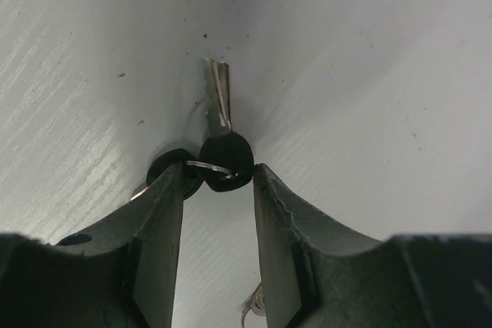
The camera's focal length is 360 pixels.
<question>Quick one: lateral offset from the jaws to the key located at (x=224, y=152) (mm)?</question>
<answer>3 mm right, roughly.</answer>
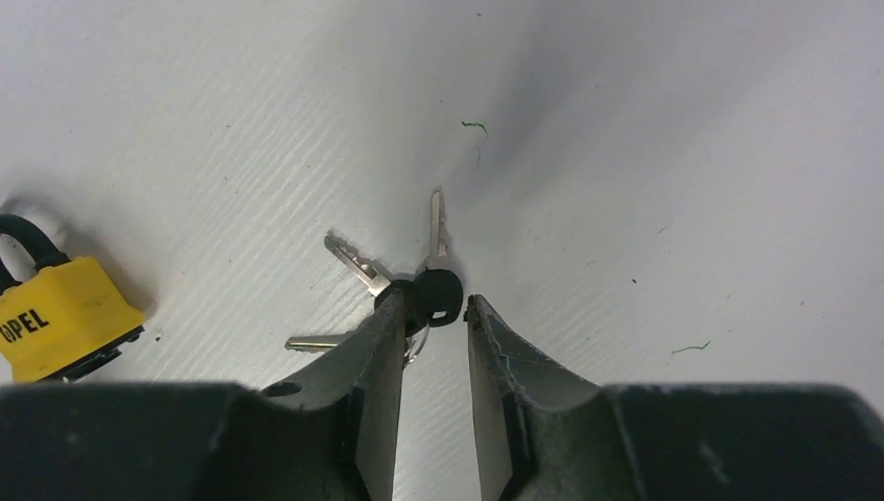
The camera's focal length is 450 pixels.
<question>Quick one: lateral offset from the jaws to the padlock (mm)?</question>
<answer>132 mm left, roughly.</answer>
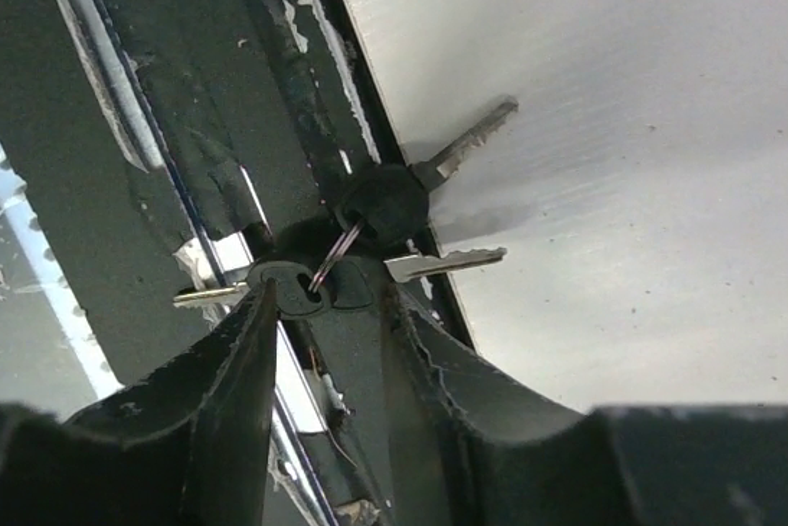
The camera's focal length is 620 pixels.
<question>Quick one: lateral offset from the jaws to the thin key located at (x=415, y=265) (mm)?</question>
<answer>23 mm right, roughly.</answer>
